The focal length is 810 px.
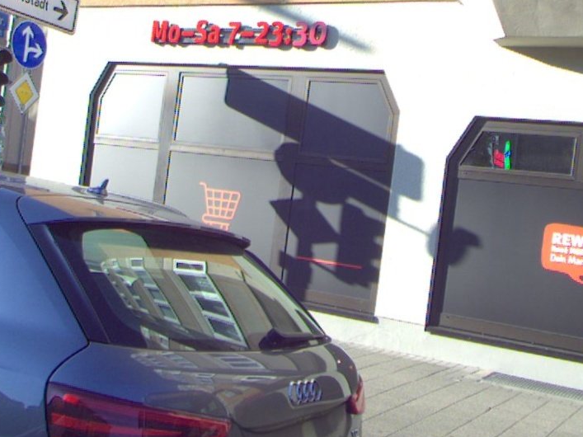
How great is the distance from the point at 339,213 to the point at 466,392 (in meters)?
3.06

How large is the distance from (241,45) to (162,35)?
4.36 ft

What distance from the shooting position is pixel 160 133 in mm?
11567

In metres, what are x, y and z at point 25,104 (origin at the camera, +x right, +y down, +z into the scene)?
(-3.46, -1.43, 10.50)

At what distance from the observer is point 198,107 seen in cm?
1132

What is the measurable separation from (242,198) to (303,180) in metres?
0.94

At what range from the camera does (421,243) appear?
31.6ft

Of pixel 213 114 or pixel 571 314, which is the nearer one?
pixel 571 314

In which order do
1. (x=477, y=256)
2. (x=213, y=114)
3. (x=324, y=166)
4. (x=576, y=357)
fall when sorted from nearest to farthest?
1. (x=576, y=357)
2. (x=477, y=256)
3. (x=324, y=166)
4. (x=213, y=114)

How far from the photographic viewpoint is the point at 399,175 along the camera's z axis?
32.2 ft

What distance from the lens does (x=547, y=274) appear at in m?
9.05

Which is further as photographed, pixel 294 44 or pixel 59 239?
pixel 294 44

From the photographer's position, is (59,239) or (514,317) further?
(514,317)

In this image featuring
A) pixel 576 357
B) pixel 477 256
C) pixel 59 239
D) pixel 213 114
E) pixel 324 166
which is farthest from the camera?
pixel 213 114

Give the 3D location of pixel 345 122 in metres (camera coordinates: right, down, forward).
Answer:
(0.66, -1.16, 10.27)

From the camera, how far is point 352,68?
401 inches

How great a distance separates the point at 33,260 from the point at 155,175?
942 cm

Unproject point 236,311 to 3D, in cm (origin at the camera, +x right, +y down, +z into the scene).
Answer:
(-21, 34, 312)

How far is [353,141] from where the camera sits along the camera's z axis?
1019cm

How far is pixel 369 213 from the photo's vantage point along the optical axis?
32.9ft

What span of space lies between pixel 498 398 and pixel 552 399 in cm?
65

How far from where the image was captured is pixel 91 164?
12164 mm

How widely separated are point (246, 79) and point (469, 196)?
3.44 m
